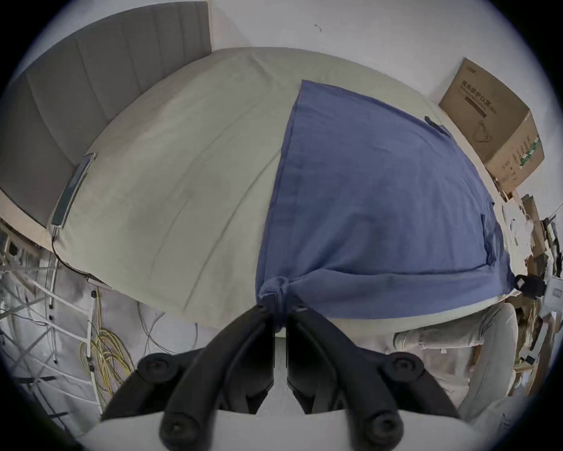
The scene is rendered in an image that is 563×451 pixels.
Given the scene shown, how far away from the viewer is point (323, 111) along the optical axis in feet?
0.853

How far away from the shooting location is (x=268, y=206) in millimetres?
183

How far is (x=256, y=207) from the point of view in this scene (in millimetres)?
181

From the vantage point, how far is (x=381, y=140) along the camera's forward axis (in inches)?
9.61

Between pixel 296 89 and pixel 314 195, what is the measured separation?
0.278m

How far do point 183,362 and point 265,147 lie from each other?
0.733 ft

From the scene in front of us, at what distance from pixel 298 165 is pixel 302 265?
12.0 cm

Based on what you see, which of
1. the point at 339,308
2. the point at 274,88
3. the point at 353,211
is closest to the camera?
the point at 339,308

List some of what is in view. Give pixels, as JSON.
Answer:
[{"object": "headboard", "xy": [84, 102]}]

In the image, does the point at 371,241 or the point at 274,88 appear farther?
the point at 274,88

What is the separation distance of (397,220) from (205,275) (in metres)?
0.236

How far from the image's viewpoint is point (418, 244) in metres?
0.181

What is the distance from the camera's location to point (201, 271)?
0.155 m

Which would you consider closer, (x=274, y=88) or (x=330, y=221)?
(x=330, y=221)

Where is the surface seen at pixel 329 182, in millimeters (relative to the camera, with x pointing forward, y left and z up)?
(199, -58, 52)

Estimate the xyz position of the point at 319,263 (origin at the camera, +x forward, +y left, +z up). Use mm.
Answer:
(168, -38, -39)

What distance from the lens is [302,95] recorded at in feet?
0.932

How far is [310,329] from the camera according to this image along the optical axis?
0.071 m
